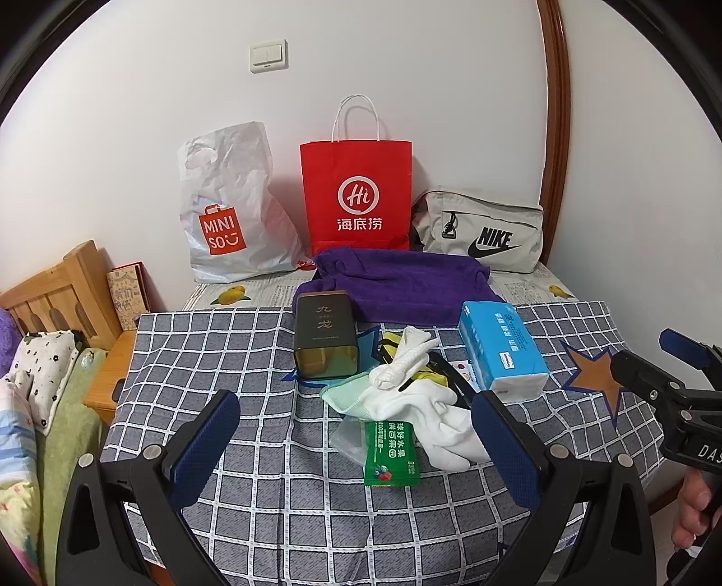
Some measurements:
The estimated depth of point <336, 200> from the camera is fifty-five centimetres.
The estimated depth of point <495, 485> from the camera is twenty-three centimetres.
The estimated depth of point <257, 237> from the camera is fifty centimetres.
The estimated depth of point <344, 510> from the camera is twenty-two centimetres.
